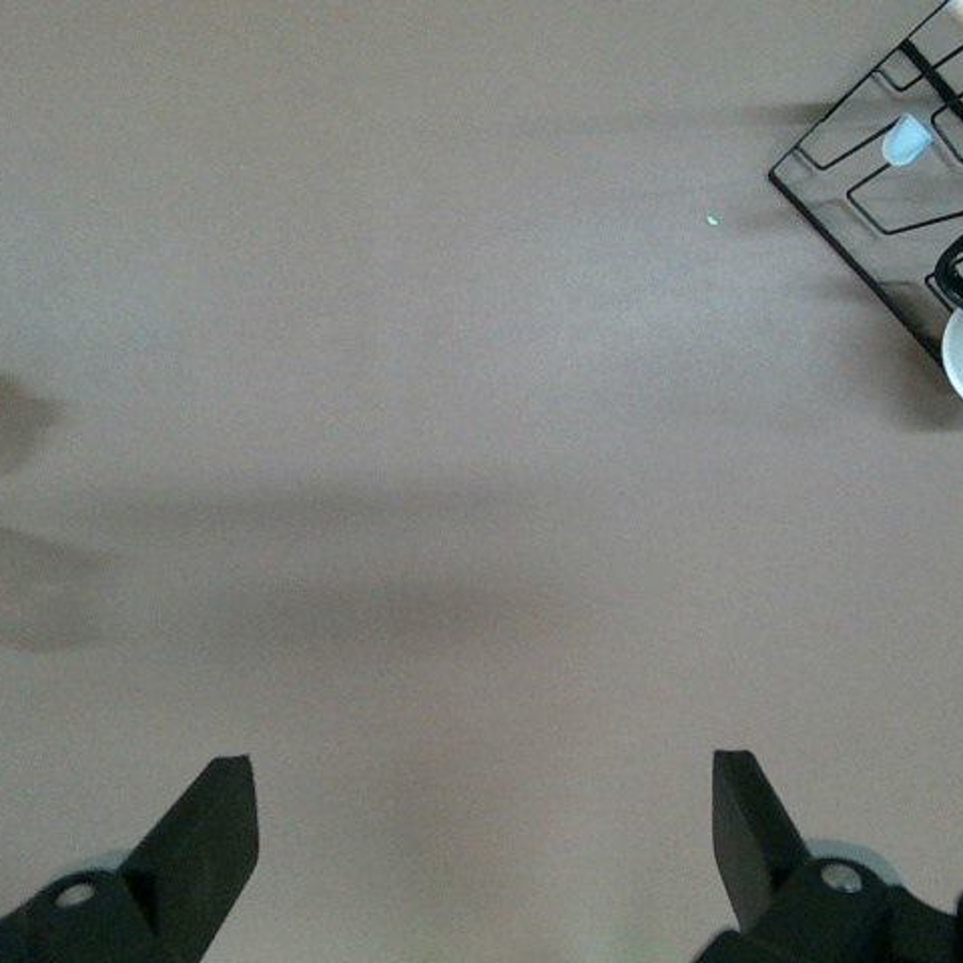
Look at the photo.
(1) The rack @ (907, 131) is to the right of the end effector, true? Reply YES or NO.
Solution: YES
(2) How much reach is still needed along the approach axis to get level with the rack, in cm? Just the number.
Solution: 27.1
